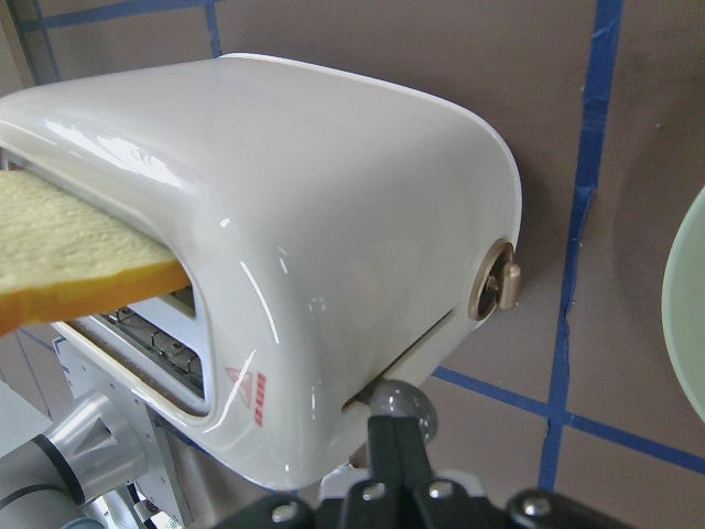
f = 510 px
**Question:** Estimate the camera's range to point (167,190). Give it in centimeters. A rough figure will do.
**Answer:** 16 cm

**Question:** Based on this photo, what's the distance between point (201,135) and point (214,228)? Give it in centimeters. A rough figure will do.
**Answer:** 5 cm

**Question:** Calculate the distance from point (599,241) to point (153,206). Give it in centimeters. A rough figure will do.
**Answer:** 20 cm

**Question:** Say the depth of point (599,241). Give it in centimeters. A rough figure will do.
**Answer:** 24 cm

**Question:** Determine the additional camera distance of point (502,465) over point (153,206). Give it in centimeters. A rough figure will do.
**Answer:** 17 cm

